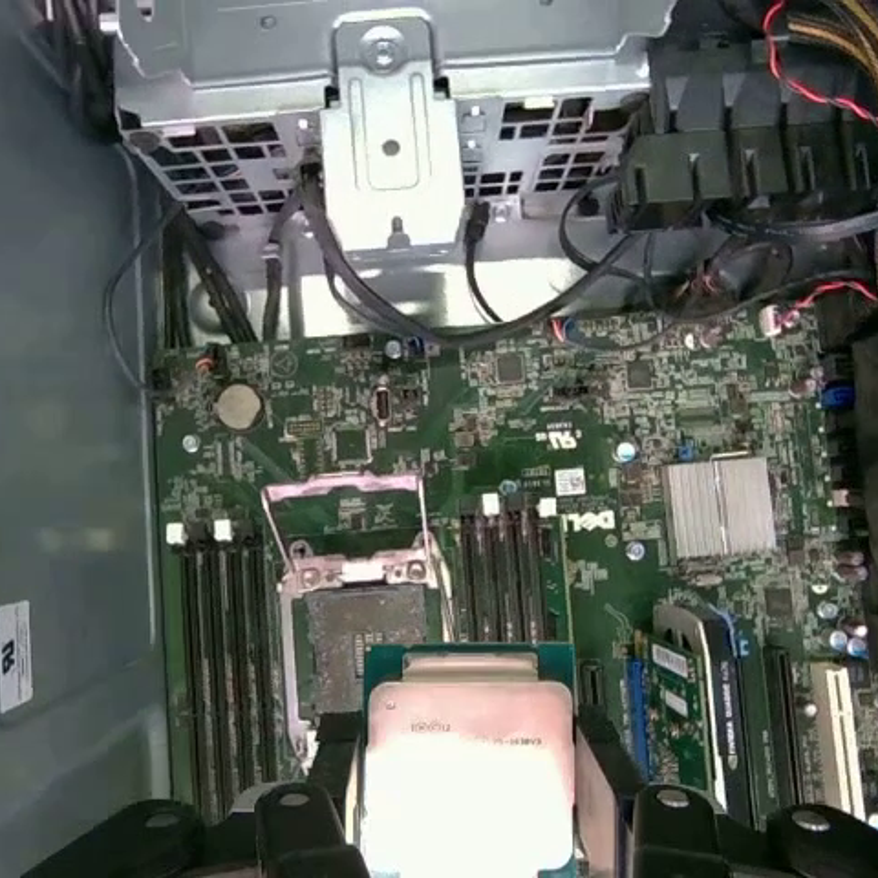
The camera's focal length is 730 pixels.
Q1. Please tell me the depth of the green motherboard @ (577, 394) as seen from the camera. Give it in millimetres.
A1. That's 325 millimetres.

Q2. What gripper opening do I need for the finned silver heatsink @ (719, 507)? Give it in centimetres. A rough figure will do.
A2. 5 centimetres wide.

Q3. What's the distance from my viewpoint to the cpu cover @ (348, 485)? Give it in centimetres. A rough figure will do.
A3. It's 33 centimetres away.

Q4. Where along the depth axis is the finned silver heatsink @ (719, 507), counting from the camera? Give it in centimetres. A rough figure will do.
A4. Depth: 31 centimetres.

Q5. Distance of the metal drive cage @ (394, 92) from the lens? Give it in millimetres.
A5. The metal drive cage @ (394, 92) sits about 256 millimetres away.

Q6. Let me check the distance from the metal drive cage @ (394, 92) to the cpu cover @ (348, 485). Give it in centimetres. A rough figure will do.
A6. approx 16 centimetres

